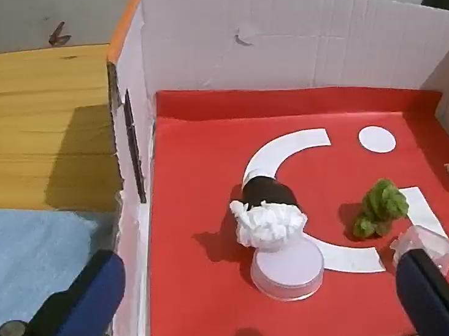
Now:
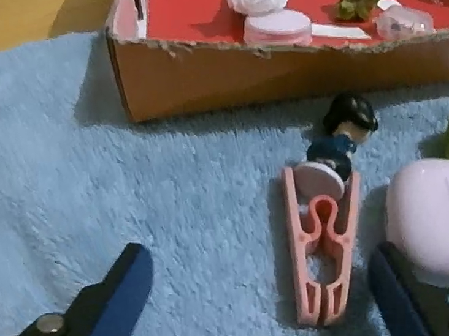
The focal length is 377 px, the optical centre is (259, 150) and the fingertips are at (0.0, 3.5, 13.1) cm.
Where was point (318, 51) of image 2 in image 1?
out of view
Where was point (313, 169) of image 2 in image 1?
out of view
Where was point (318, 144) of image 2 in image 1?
out of view
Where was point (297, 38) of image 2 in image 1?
[307, 290]
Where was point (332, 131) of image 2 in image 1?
out of view
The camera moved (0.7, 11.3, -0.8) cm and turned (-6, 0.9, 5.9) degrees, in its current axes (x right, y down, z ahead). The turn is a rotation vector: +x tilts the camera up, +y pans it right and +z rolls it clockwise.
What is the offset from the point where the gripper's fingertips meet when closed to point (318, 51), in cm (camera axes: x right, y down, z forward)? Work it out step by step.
In image 1: out of view, so can't triangulate
Depth ≈ 14.1 cm
Right of the camera = (x - centre x) × depth / focal length = (318 - 259) × 14.1 / 377 = 2.2 cm
Down from the camera = (y - centre y) × depth / focal length = (51 - 150) × 14.1 / 377 = -3.7 cm
Offset = (right, down, depth) - fingertips = (2.2, -3.7, 14.1) - (0.0, 3.5, 13.1) = (2.2, -7.2, 1.0) cm
Is that point where the fingertips would close? no
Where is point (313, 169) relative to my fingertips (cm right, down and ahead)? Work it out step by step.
In image 1: out of view, so can't triangulate
Depth ≈ 13.8 cm
Right of the camera = (x - centre x) × depth / focal length = (313 - 259) × 13.8 / 377 = 2.0 cm
Down from the camera = (y - centre y) × depth / focal length = (169 - 150) × 13.8 / 377 = 0.7 cm
Offset = (right, down, depth) - fingertips = (2.0, 0.7, 13.8) - (0.0, 3.5, 13.1) = (2.0, -2.8, 0.7) cm
Is that point where the fingertips would close? no
